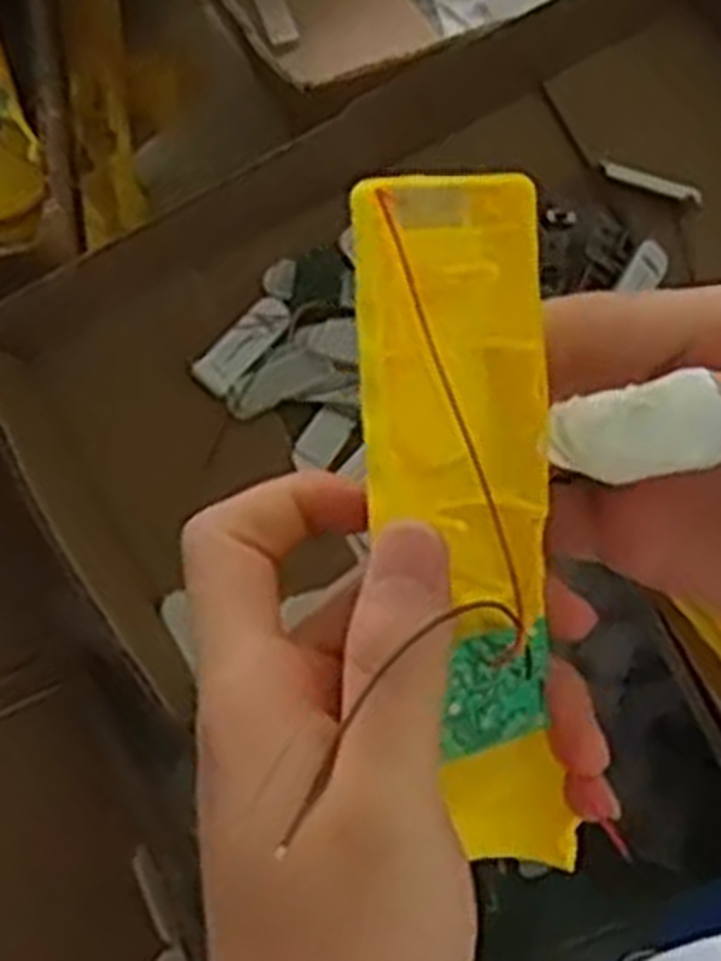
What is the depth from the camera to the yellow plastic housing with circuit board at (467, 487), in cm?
28.8
